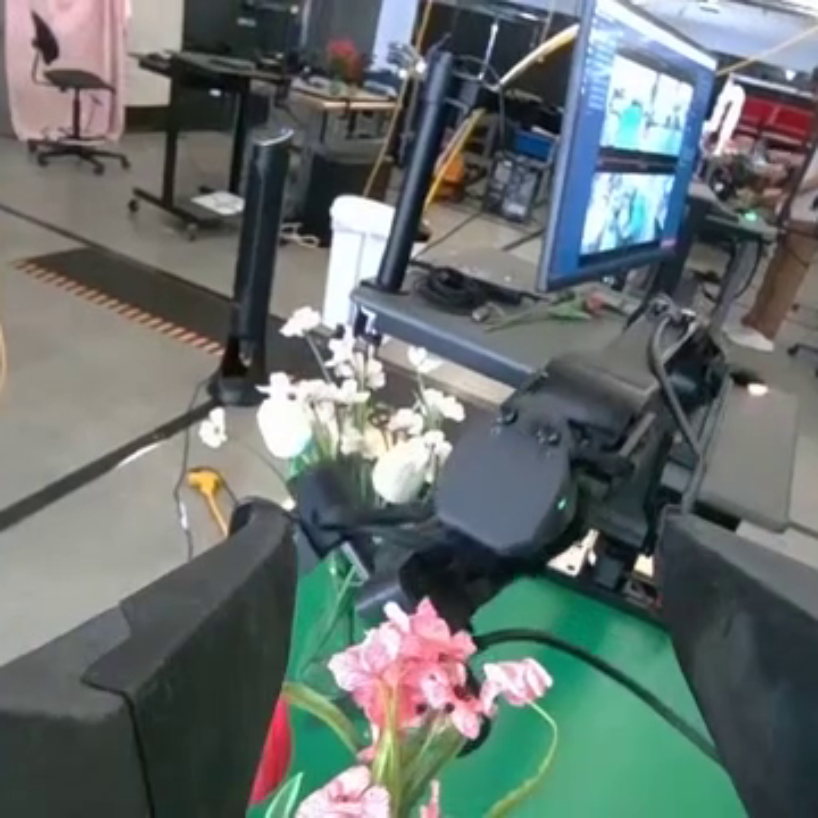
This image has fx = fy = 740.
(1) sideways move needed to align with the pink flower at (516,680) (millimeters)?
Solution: 27 mm right
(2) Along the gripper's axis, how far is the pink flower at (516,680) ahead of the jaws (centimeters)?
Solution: Approx. 12.6 cm
